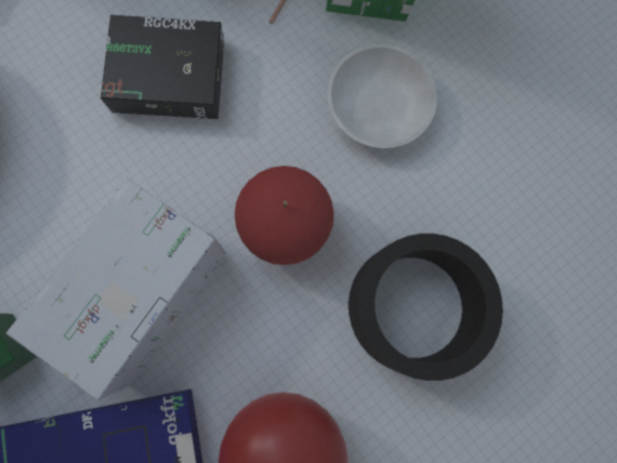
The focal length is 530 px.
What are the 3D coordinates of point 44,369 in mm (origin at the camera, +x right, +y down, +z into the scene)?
(-193, 101, 382)

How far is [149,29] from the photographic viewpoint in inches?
15.73

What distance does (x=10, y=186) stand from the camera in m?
0.403

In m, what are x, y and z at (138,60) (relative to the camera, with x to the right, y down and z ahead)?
(-0.129, -0.129, 0.395)

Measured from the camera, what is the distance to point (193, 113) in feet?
1.344

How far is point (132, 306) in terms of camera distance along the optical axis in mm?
324

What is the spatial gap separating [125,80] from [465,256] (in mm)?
279

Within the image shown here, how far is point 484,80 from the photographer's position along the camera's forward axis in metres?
0.441

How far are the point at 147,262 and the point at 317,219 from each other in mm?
113

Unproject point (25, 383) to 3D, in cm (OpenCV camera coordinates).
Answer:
(-20.6, 11.1, 38.0)

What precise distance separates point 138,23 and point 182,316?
226 millimetres

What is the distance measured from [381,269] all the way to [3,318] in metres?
0.268

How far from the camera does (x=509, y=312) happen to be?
0.410 m

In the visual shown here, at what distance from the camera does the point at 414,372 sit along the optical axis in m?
0.350

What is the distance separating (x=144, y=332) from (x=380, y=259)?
161 mm

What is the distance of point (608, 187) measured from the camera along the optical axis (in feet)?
1.415

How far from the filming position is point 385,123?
0.425m
